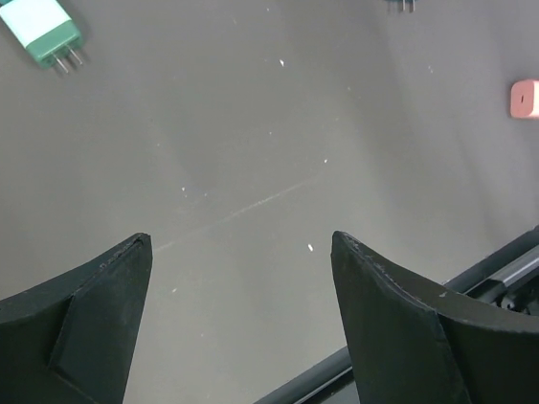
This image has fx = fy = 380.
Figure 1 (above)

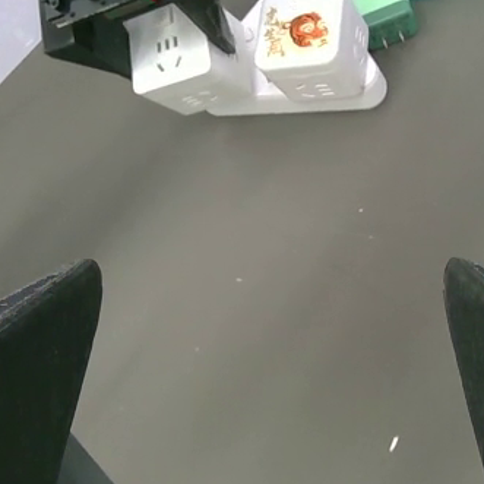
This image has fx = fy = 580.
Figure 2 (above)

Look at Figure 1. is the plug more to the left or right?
left
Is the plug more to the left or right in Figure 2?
right
